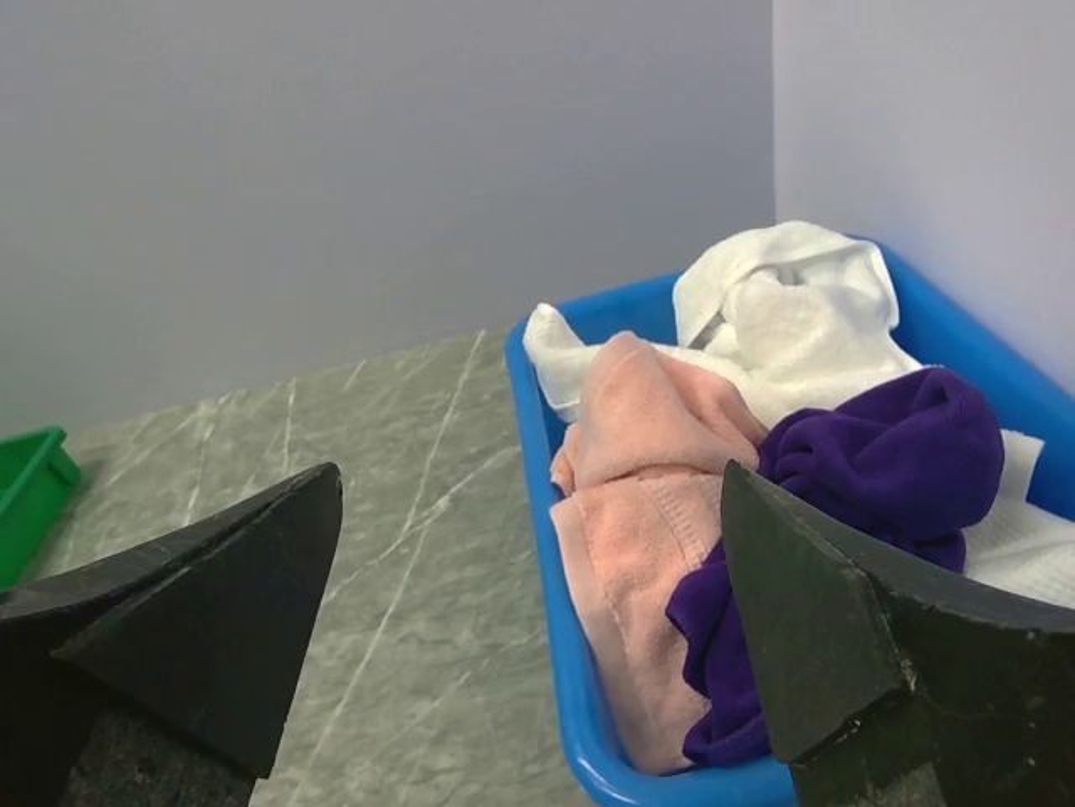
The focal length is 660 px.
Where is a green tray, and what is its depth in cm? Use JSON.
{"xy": [39, 474], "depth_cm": 67.6}
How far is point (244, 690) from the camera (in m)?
0.10
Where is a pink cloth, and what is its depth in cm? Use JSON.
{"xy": [650, 444], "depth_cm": 33.3}
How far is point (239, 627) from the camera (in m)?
0.10
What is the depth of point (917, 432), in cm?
29.8
